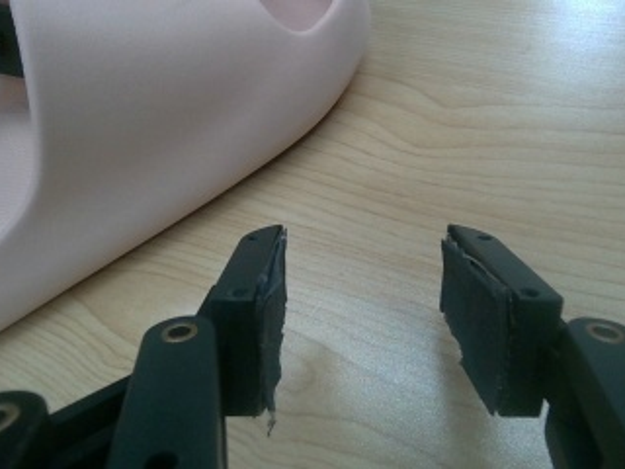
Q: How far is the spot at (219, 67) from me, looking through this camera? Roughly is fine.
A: Approximately 14 centimeters
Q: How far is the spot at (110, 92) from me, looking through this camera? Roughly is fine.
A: Approximately 12 centimeters
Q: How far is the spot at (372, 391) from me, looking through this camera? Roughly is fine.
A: Approximately 11 centimeters
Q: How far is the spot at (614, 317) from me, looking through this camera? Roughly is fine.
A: Approximately 11 centimeters
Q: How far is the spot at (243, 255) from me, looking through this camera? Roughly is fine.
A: Approximately 9 centimeters
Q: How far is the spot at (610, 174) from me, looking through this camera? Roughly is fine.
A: Approximately 14 centimeters
